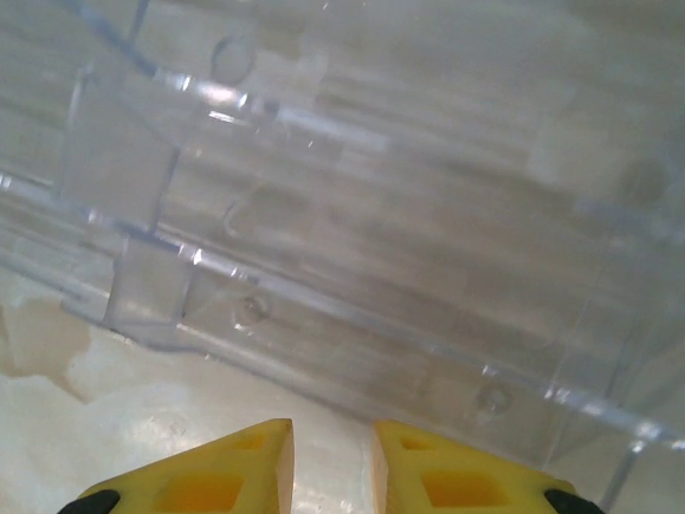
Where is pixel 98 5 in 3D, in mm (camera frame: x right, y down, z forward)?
(-67, -70, 127)

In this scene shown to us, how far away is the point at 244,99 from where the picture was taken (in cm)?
12.0

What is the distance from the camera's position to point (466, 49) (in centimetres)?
11.0

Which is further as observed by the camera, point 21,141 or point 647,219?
point 21,141

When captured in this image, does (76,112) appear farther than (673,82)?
Yes

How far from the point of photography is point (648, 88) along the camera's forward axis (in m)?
0.103

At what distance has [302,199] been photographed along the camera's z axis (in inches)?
4.62

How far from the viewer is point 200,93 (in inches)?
4.80

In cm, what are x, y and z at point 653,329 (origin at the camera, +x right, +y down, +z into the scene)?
(6.9, 1.6, 10.3)

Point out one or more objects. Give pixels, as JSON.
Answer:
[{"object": "clear ledges", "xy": [366, 215]}]

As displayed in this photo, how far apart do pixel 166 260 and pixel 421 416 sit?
7.8cm

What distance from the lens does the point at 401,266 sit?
0.113 meters

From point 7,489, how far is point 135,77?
0.420 feet

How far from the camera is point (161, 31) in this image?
12.4 centimetres

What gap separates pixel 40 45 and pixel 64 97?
17 millimetres

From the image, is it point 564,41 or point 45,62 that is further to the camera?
point 45,62

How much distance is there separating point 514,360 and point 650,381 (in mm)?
29

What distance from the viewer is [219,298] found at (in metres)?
0.122
